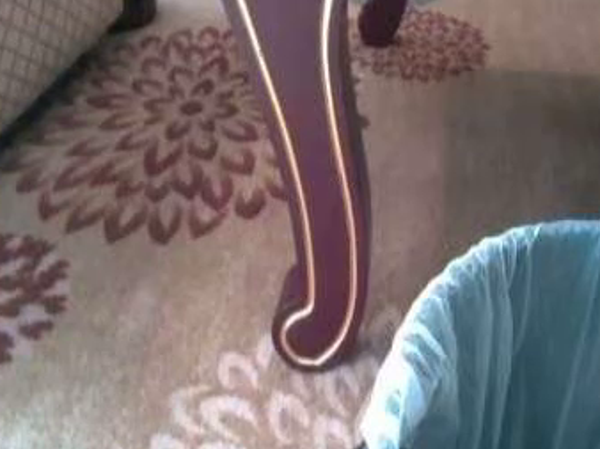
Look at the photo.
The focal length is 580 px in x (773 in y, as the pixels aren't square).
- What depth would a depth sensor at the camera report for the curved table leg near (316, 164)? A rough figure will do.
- 51 cm from the camera.
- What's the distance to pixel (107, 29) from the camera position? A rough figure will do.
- Around 121 cm.
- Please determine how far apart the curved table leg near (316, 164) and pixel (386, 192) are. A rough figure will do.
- I'd say 31 cm.
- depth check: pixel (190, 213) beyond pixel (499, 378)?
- Yep
